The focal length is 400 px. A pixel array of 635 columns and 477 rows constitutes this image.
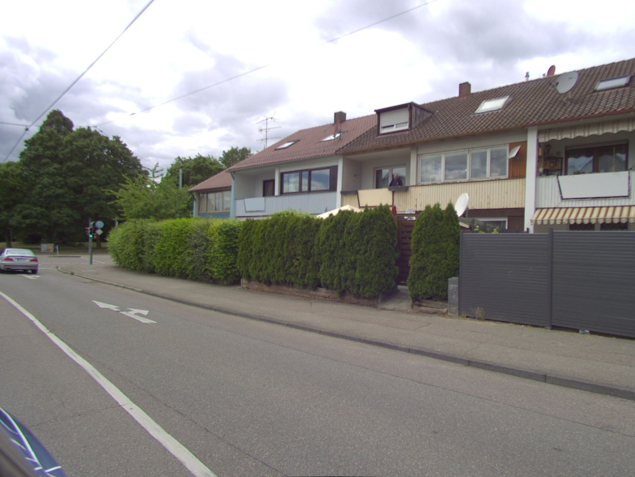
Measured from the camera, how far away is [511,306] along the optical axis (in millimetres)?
8018

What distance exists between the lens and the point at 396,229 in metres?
10.4

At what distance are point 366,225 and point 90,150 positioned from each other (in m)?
55.6

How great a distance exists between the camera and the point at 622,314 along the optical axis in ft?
22.0

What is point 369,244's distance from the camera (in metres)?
10.4

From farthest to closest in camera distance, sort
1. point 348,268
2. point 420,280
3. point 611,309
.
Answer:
1. point 348,268
2. point 420,280
3. point 611,309

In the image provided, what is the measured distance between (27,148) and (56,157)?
10.9 ft

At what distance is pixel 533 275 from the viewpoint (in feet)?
25.1

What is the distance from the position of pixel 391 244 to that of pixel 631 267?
5102 mm

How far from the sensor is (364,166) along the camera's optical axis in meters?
21.1

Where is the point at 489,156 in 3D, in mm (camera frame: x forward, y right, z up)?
(18736, 8311, 3823)

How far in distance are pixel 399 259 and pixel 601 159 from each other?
13165 millimetres

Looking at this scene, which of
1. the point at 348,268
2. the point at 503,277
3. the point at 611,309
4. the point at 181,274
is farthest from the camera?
the point at 181,274

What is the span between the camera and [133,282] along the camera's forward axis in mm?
18309

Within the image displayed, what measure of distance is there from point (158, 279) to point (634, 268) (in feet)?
60.3

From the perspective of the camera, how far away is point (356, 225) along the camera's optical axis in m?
10.6

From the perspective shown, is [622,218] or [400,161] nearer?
[622,218]

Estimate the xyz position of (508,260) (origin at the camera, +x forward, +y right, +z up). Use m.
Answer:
(8.00, 3.94, -0.45)

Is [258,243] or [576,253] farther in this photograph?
[258,243]

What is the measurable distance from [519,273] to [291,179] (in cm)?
1723

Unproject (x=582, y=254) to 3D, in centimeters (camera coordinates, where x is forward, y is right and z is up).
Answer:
(712, 490, -29)

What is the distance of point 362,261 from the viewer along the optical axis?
10448mm

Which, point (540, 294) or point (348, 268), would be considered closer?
point (540, 294)
